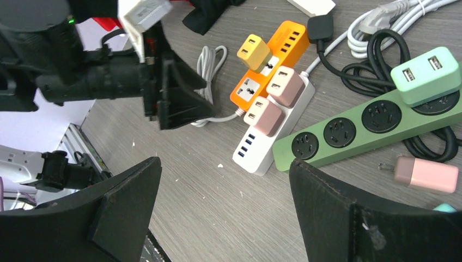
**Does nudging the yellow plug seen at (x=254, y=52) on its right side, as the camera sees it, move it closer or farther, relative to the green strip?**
Farther

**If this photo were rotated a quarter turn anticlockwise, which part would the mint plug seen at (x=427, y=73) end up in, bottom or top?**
Top

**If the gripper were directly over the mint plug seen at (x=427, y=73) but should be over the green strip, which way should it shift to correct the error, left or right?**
Left

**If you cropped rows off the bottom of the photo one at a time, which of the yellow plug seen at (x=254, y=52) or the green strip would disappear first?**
The green strip

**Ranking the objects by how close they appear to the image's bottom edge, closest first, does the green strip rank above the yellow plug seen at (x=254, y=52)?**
Yes

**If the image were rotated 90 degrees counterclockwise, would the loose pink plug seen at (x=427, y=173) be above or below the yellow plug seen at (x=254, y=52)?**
Above

